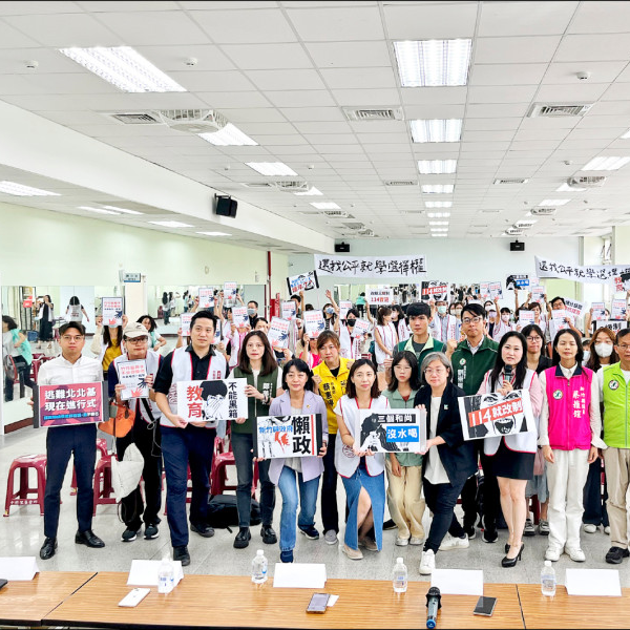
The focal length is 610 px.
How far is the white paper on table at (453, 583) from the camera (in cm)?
277.7
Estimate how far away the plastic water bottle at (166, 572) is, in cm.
282.8
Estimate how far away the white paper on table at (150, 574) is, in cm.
292.4
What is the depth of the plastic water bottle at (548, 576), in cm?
274.6
